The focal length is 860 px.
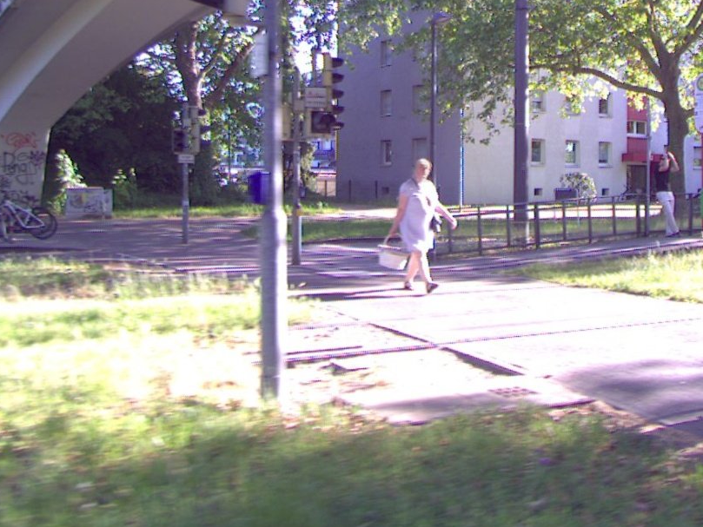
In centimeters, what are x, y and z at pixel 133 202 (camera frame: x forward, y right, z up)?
(3226, -793, 218)

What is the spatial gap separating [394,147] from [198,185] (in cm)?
1506

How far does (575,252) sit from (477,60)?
40.5 feet

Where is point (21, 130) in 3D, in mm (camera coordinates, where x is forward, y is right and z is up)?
(28796, -10694, 4229)

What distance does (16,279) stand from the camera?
37.6 ft

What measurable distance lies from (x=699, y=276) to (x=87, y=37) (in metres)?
14.8

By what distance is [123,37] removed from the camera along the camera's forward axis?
20.1 m

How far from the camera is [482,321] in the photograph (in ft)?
27.3

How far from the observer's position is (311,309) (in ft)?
29.7

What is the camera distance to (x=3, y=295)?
32.6 ft

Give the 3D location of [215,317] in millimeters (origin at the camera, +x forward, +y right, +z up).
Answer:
(8299, -1251, -476)

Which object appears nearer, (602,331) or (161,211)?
(602,331)

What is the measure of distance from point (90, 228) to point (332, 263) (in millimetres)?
11486

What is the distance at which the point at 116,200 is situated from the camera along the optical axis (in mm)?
33839

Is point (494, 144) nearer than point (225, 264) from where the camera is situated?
No

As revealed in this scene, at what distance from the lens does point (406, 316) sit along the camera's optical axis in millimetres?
8521

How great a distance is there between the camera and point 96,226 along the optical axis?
24.1 meters

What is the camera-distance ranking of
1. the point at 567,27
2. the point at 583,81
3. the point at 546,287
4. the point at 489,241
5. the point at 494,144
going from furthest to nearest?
the point at 583,81 → the point at 494,144 → the point at 567,27 → the point at 489,241 → the point at 546,287

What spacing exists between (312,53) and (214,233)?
952 cm

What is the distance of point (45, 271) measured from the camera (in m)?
12.4

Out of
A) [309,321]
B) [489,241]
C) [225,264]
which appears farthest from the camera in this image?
[489,241]

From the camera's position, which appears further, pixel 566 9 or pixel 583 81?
pixel 583 81

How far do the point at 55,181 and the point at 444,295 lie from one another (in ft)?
96.7
